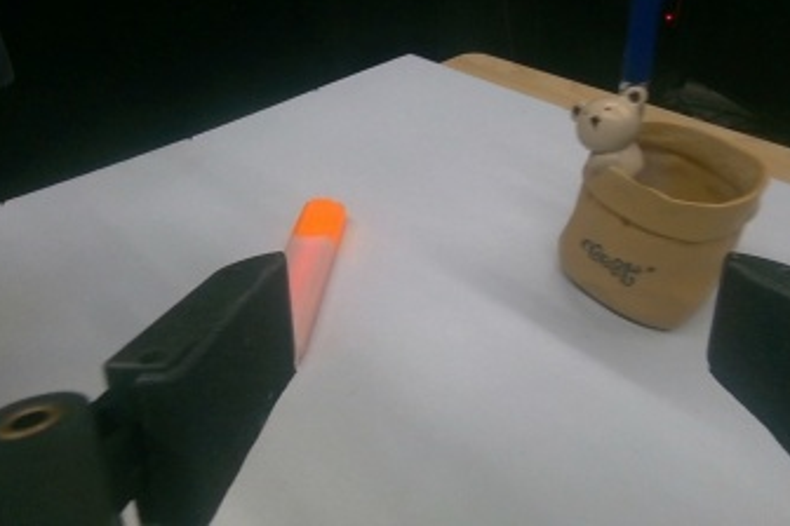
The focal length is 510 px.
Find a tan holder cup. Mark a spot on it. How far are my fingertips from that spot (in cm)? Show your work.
Where the fingertips would meet: at (485, 273), depth: about 11.2 cm
Tan holder cup: at (650, 235), depth: about 22.2 cm
Ahead = object depth - fingertip depth = 22.2 - 11.2 = 11.0 cm
Right of the fingertips: about 8.1 cm
Down from the fingertips: about -1.0 cm
Straight-line distance = sqrt(ahead^2 + right^2 + down^2) = sqrt(11.0^2 + 8.1^2 + (-1.0)^2) = 13.7 cm
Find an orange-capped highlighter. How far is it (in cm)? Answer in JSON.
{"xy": [313, 238], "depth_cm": 28.8}
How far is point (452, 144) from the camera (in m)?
0.402
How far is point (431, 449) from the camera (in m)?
0.206
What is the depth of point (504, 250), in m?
0.303
